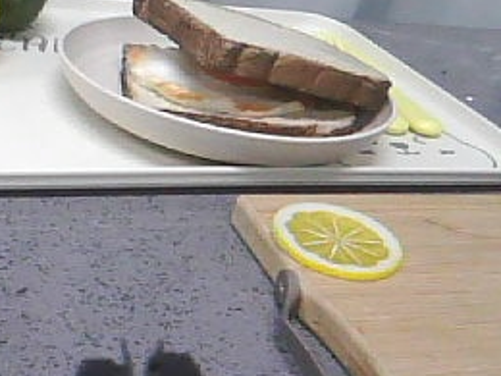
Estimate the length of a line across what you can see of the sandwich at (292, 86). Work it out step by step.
Real span ≈ 13.5 cm
Endpoints: (152, 46), (378, 111)
Span in the image = √((378 − 152)² + (111 − 46)²) = 235 px
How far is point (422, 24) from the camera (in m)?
0.825
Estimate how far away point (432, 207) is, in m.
0.472
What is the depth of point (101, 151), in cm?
49.6
